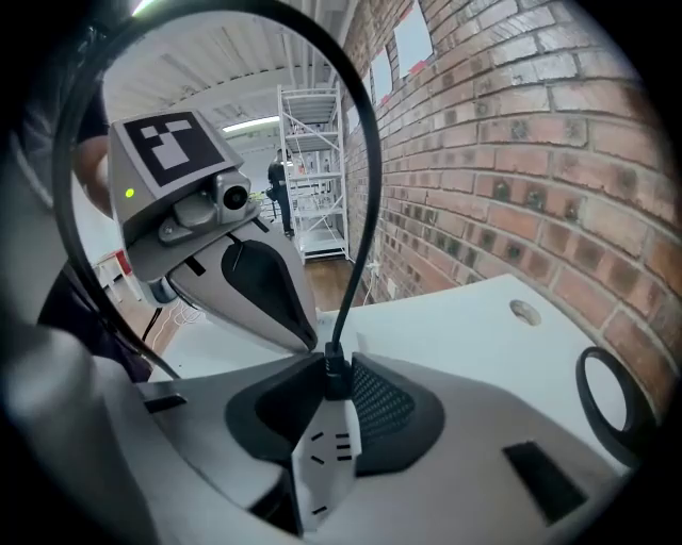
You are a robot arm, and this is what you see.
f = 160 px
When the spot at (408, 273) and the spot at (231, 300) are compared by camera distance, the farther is the spot at (408, 273).
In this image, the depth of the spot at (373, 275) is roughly 1.14 m.
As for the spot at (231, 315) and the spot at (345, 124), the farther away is the spot at (345, 124).
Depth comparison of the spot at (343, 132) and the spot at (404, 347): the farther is the spot at (343, 132).
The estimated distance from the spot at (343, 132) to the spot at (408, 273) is 1.57 m.
